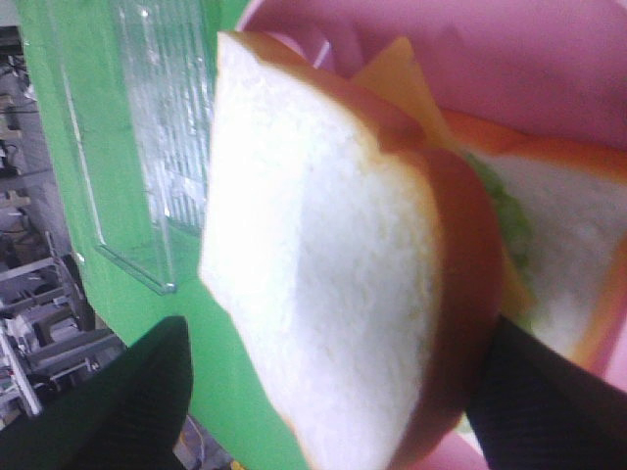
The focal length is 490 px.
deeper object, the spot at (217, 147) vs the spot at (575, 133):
the spot at (217, 147)
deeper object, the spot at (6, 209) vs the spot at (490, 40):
the spot at (6, 209)
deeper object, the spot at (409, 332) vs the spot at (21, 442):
the spot at (409, 332)
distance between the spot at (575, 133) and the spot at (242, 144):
3.6 inches
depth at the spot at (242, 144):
5.6 inches
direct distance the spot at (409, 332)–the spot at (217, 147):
3.5 inches
